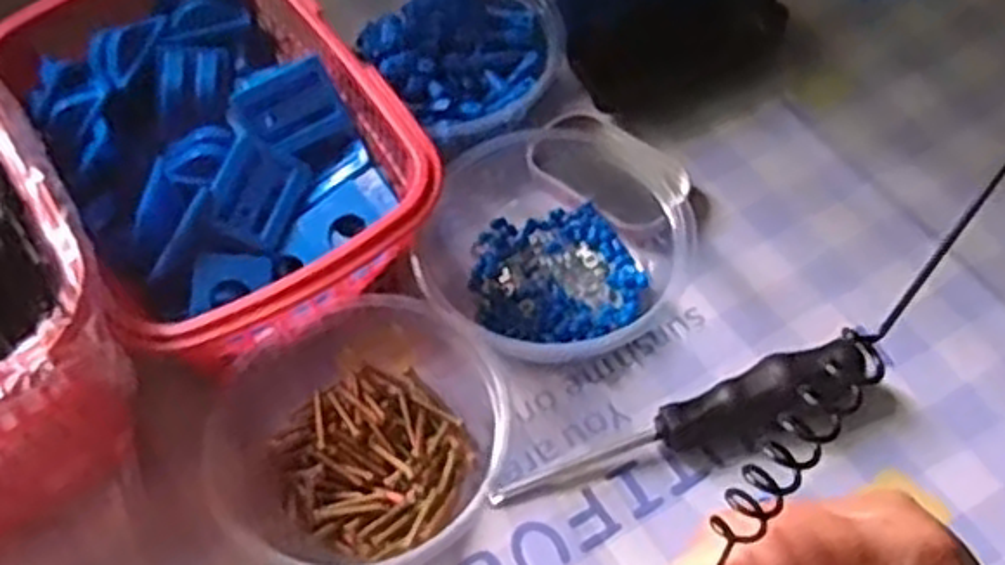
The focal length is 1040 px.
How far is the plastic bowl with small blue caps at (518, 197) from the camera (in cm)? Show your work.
Edge pixels: (415, 241), (696, 241)
Physical size parallel to the image plane: about 12.6 cm
Size in the image = 696 - 415 = 281 px
Distance from the camera = focal length * physical size / size in the image = 1040 * 12.6 / 281 = 46.6 cm
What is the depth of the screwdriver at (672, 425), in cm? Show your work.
Edge pixels: (490, 499), (883, 362)
Physical size parallel to the image plane: about 16.5 cm
Size in the image = sqrt((883 - 490)^2 + (499 - 362)^2) = 416 px
Distance from the camera = focal length * physical size / size in the image = 1040 * 16.5 / 416 = 41.2 cm
